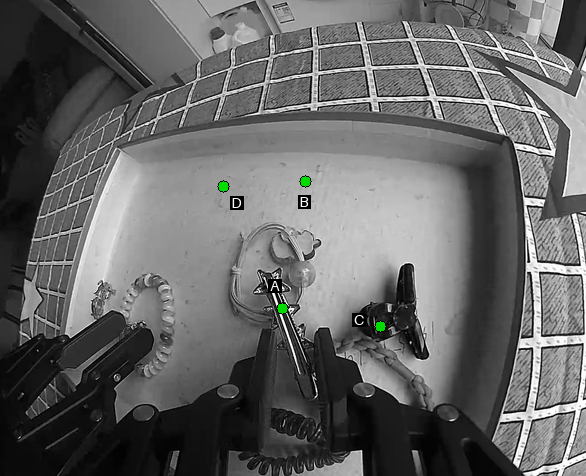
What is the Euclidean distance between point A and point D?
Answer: 0.097 meters.
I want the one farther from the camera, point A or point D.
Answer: Point D.
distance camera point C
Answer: 0.108 meters.
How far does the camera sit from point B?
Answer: 0.164 meters.
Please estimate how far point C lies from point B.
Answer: 0.095 meters.
